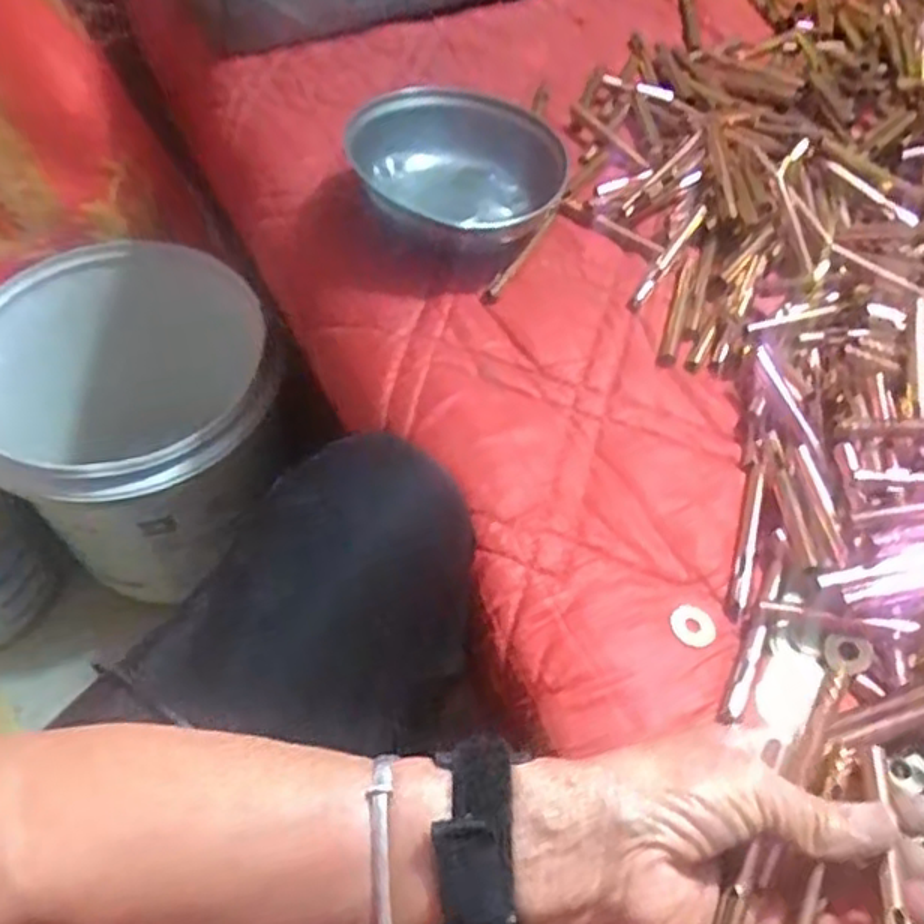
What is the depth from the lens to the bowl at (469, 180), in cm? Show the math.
Edge pixels: (364, 105), (544, 233)
Actual size across the line of sight: about 14.2 cm
Apparent size = sqrt((544 - 364)^2 + (233 - 105)^2) = 221 px
Focal length: about 850 px
Depth = focal length * actual size / apparent size = 850 * 14.2 / 221 = 54.6 cm
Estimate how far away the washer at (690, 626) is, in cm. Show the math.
Edge pixels: (669, 626), (715, 626)
Actual size across the line of sight: about 2.2 cm
Apparent size = 715 - 669 = 46 px
Depth = focal length * actual size / apparent size = 850 * 2.2 / 46 = 40.7 cm
